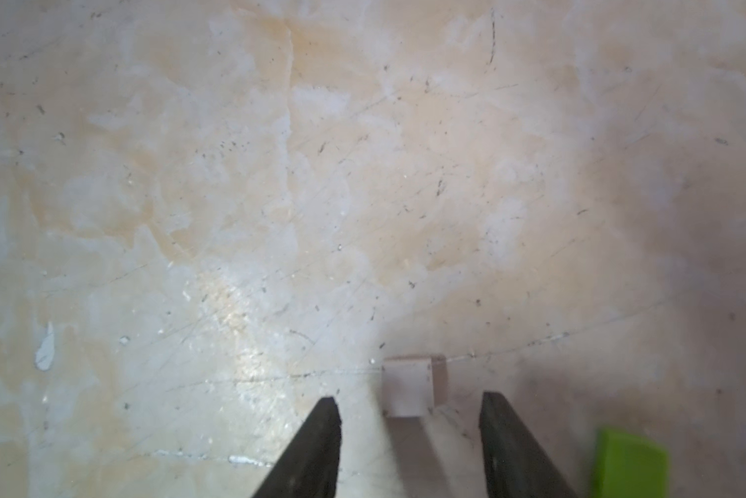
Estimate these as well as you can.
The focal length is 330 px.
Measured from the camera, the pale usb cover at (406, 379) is 11.6 centimeters away.
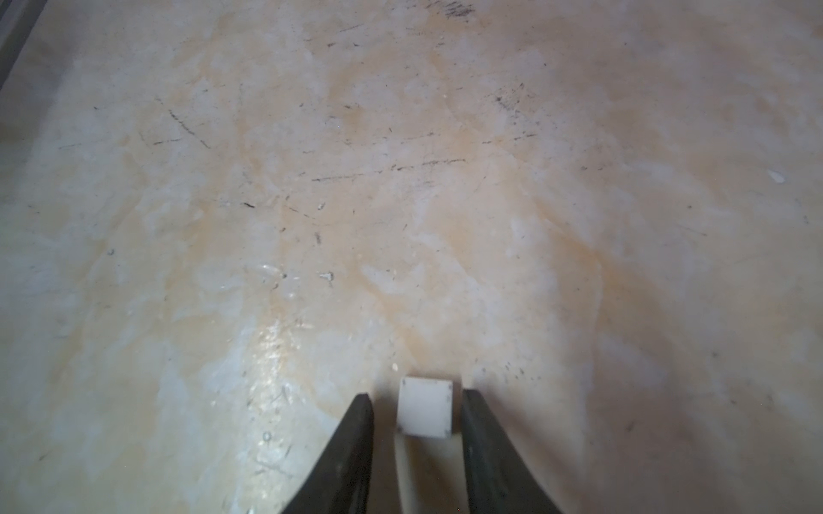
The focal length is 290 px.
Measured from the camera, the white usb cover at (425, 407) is 9.7 centimeters away.
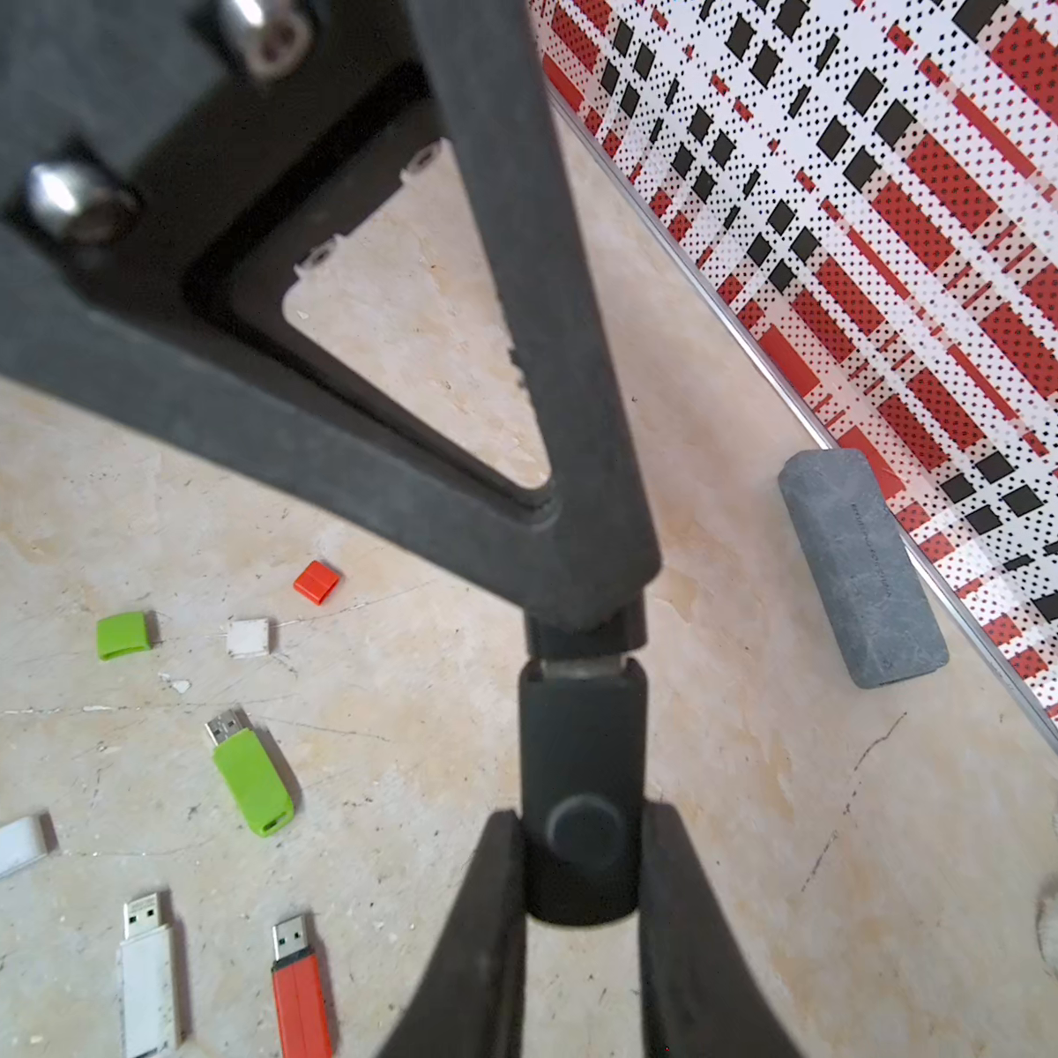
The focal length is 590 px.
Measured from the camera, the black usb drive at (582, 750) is 8.6 centimeters away.
